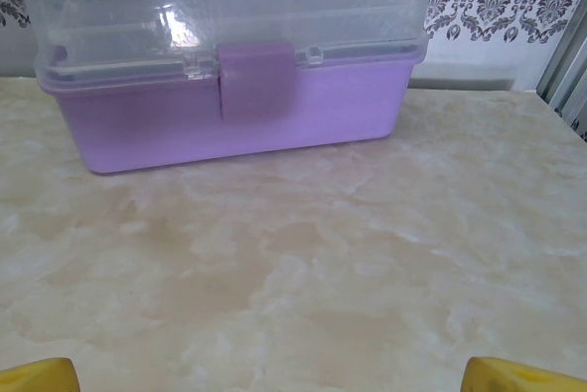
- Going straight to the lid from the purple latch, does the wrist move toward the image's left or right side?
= left
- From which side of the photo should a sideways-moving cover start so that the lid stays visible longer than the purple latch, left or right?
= right
